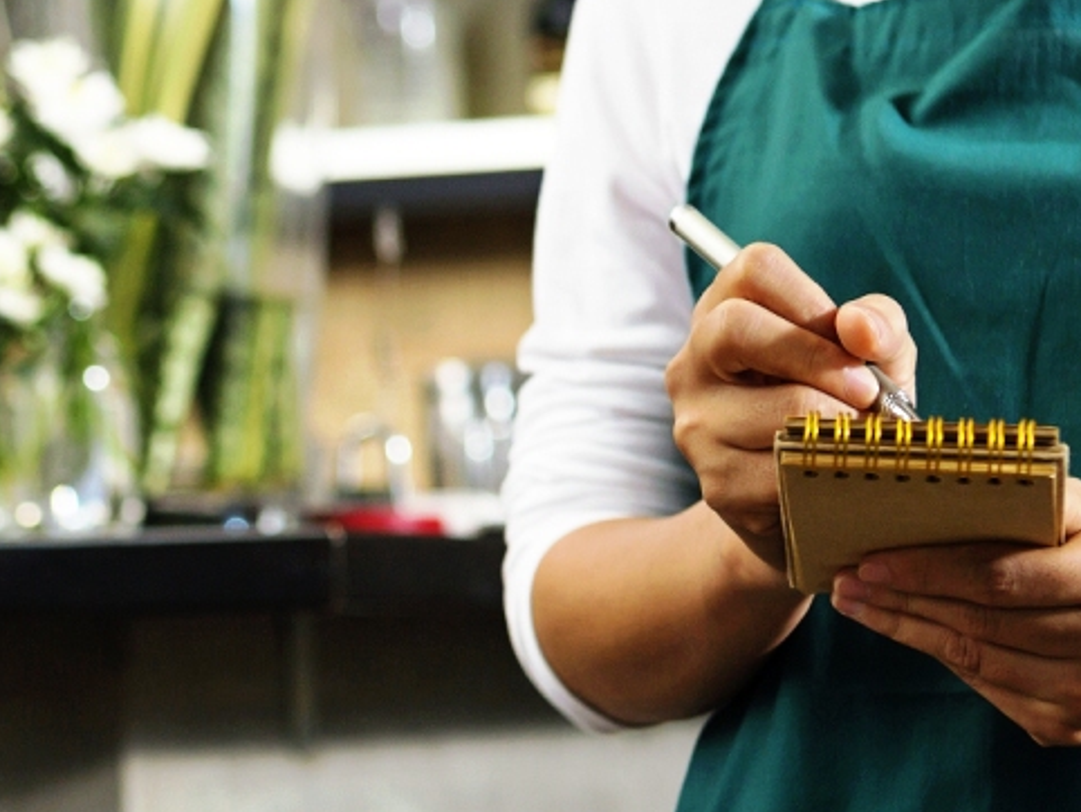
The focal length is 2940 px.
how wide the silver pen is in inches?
0.4 inches
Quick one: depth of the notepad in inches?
33.6 inches
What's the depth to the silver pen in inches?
39.0 inches
